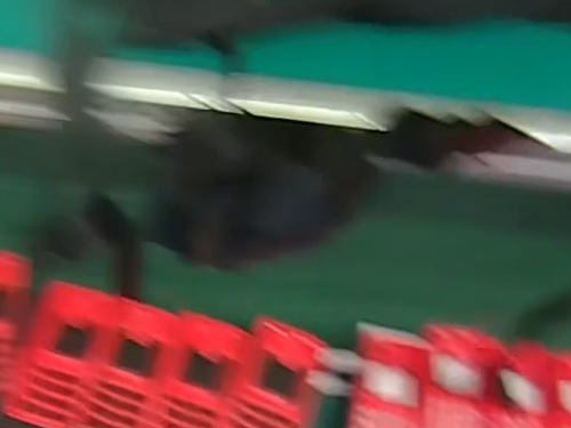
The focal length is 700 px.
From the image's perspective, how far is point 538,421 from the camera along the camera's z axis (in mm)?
728

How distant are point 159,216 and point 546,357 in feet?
1.86

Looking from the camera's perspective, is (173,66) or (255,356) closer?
(173,66)

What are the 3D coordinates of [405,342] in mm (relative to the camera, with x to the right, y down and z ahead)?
(119, 132, 734)

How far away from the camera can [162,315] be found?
24.27 inches

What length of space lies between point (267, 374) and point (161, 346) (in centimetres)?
10.0

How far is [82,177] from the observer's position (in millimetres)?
349

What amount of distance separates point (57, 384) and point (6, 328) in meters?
0.07

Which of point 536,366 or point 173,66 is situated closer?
point 173,66

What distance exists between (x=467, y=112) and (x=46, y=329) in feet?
1.35

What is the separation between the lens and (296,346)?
0.64m

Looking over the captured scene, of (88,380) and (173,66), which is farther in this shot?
(88,380)

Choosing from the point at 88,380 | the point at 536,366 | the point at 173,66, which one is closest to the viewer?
the point at 173,66

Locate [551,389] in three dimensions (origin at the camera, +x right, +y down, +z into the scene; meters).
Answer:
(0.271, 0.185, 0.773)

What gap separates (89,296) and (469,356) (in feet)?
1.25

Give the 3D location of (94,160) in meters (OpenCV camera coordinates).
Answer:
(-0.096, -0.027, 0.343)

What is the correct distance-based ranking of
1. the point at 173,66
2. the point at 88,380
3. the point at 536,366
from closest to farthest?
the point at 173,66, the point at 88,380, the point at 536,366

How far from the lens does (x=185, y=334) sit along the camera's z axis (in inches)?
24.11

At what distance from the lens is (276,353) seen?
24.57 inches

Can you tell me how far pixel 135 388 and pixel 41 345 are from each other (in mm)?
90

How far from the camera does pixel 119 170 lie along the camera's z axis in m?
0.35

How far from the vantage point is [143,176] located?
0.35 metres

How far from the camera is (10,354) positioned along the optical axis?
57.2 cm
